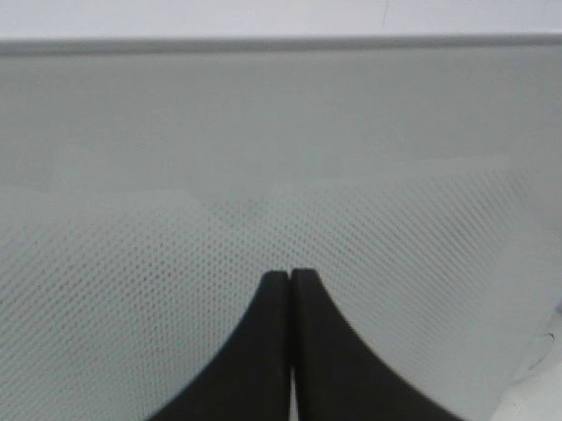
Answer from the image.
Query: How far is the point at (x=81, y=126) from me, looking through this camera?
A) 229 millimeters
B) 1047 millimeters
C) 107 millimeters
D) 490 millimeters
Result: C)
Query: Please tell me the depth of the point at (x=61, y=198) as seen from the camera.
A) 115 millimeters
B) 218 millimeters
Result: A)
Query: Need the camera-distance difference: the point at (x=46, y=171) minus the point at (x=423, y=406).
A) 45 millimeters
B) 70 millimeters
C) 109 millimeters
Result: A)
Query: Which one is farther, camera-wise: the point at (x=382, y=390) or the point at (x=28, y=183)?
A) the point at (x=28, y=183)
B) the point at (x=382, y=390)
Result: A)
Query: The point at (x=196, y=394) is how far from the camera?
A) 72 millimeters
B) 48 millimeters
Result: A)
